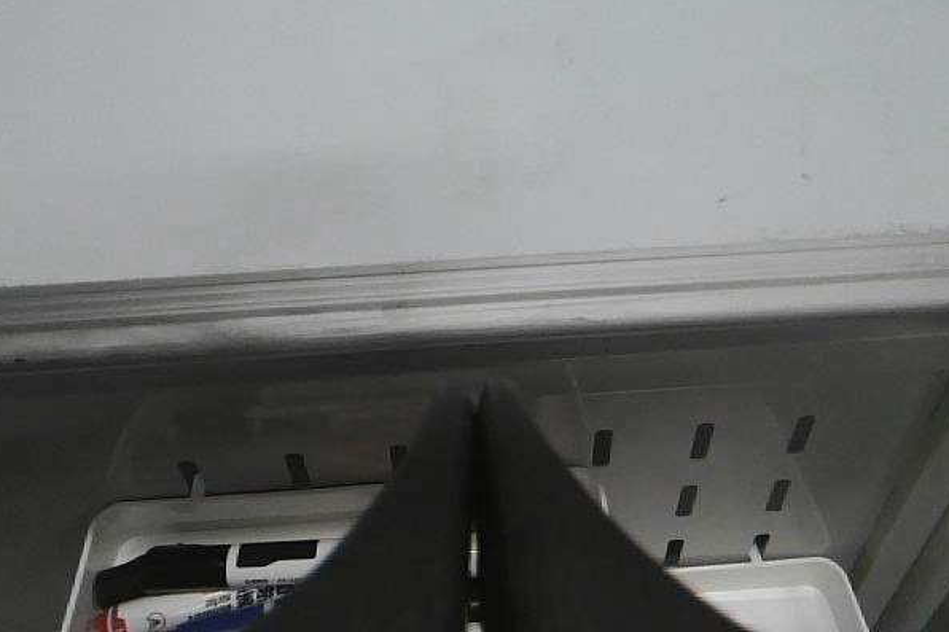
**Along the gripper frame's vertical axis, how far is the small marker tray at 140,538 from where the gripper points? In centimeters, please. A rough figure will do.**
15 cm down

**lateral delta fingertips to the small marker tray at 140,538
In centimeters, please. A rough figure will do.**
13 cm to the left

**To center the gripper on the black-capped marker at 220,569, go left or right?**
Left

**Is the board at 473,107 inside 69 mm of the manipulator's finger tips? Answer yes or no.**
No

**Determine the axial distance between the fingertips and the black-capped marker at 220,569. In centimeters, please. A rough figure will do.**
13 cm

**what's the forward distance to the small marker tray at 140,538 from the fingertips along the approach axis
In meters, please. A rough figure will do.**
0.15 m

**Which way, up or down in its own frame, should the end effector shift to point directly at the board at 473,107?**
Up

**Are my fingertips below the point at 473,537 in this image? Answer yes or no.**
No

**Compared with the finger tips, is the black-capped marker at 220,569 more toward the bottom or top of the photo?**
Bottom

